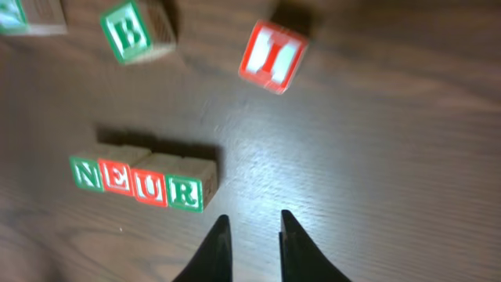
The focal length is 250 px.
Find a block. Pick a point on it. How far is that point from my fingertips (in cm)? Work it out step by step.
Where the fingertips would meet: pixel (247, 233), depth ≈ 9.5 cm
Block: pixel (277, 46), depth ≈ 13.7 cm
Ahead = object depth − fingertip depth = 13.7 − 9.5 = 4.2 cm
Right of the fingertips ≈ 1.6 cm
Down from the fingertips ≈ -8.5 cm
Straight-line distance = √(ahead² + right² + down²) = √(4.2² + 1.6² + (-8.5)²) = 9.6 cm
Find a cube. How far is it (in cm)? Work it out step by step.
Pixel: (150, 171)
Opposite edges: (145, 203), (159, 153)
Apparent size = √((159 − 145)² + (203 − 153)²) = 52 px
Real size ≈ 4.2 cm
Distance = focal length × real size ÷ apparent size = 250 × 4.2 ÷ 52 = 20.2 cm
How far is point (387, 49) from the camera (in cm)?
15.0
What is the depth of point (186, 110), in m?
0.200
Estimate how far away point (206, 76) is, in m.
0.186
